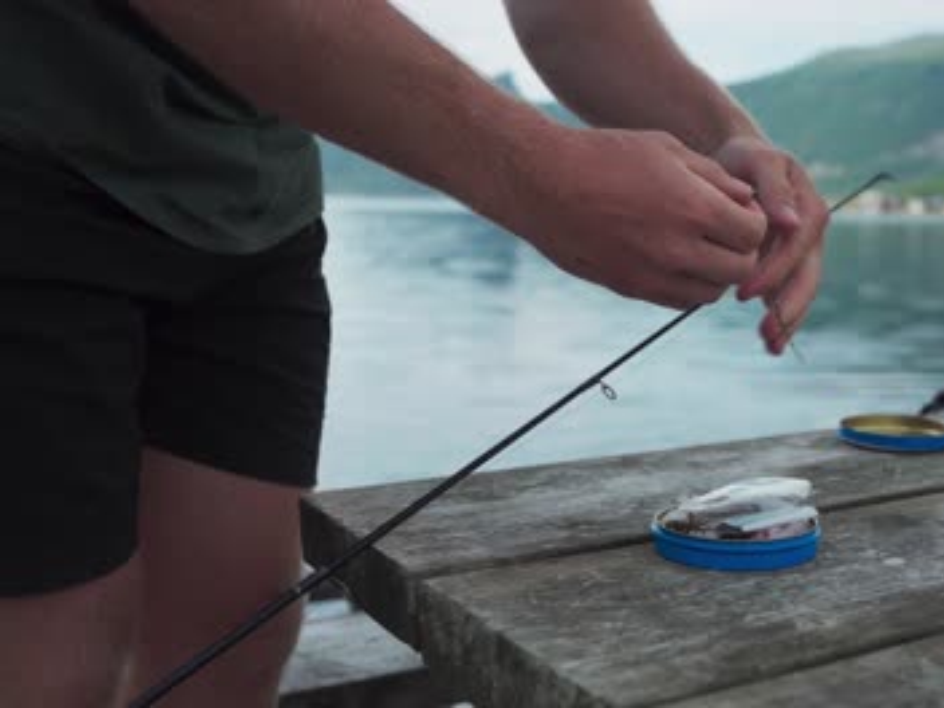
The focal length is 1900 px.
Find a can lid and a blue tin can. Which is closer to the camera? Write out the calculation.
Can lid: at (897, 433), depth ≈ 159.7 cm
Blue tin can: at (736, 551), depth ≈ 123.3 cm
Comparison: 123.3 < 159.7
Answer: blue tin can
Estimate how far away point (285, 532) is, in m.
1.45
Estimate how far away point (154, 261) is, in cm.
129.1
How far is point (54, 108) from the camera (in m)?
1.22
